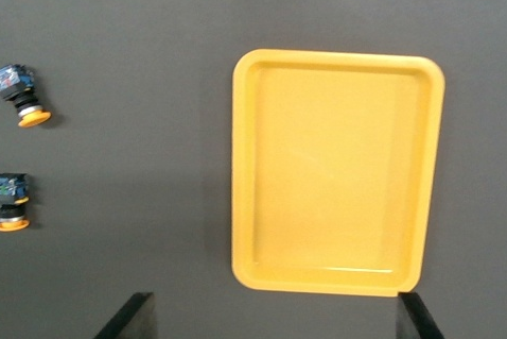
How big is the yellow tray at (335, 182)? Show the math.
True size ≈ 33.2 cm
Edges: (327, 293), (340, 53)
Size in the image = √((340 − 327)² + (293 − 53)²) = 240 px
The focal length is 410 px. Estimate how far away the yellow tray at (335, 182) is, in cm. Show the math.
Distance from the camera = focal length × true size ÷ size in the image = 410 × 33.2 ÷ 240 = 56.7 cm
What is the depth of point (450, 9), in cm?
51.3
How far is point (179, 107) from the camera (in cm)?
55.8
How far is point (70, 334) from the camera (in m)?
0.65
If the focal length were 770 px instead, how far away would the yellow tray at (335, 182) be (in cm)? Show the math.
Distance from the camera = focal length × true size ÷ size in the image = 770 × 33.2 ÷ 240 = 106.5 cm
